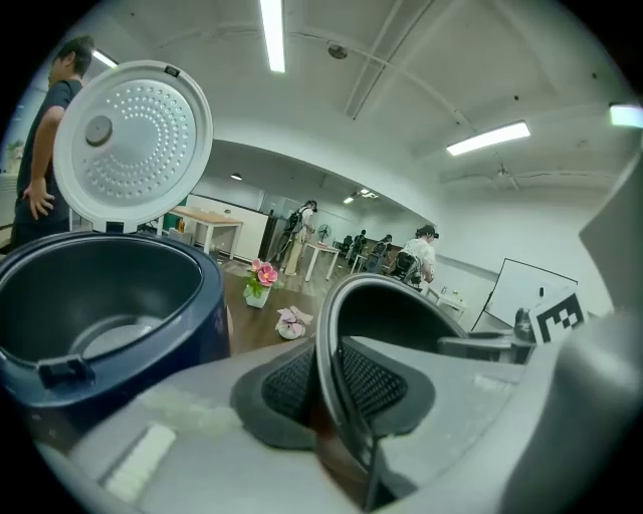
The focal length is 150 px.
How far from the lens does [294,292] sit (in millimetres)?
631

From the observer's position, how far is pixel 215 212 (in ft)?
7.238

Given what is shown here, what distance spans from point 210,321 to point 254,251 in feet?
9.156

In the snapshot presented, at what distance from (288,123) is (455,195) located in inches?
147.68

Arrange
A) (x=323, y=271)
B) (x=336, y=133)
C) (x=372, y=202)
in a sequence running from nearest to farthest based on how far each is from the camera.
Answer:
(x=336, y=133)
(x=323, y=271)
(x=372, y=202)

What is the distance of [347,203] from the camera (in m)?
5.079

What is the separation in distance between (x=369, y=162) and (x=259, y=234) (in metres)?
2.426

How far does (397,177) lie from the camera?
2623 millimetres

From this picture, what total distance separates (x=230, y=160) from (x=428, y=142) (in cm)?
585.7

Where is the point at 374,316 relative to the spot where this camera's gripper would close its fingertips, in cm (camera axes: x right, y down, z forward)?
(5.8, 2.2, 8.9)

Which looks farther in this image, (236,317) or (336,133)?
(336,133)

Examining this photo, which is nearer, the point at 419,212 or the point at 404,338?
the point at 404,338

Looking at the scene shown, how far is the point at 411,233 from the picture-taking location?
155.06 inches

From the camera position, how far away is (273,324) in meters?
0.395

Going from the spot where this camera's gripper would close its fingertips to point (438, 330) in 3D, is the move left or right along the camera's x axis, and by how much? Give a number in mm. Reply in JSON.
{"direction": "right", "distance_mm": 154}

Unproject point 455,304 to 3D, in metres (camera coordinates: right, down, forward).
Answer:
(1.940, 0.636, 1.834)

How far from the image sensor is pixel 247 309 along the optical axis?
0.411 meters

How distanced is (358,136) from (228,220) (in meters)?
2.720

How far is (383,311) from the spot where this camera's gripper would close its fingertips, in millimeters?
117

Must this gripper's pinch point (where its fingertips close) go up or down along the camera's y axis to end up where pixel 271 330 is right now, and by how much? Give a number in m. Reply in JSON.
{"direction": "down", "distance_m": 0.128}

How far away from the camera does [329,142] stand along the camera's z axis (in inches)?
90.87

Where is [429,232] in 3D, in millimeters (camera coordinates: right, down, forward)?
(1315, -387, 1707)

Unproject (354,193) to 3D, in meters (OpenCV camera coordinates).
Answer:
(0.957, -2.416, 4.957)

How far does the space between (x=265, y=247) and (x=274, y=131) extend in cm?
216.0

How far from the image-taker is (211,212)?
6.860 feet

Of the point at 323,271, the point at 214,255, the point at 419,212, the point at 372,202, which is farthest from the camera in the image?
the point at 372,202

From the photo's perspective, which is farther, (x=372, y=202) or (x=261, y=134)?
(x=372, y=202)
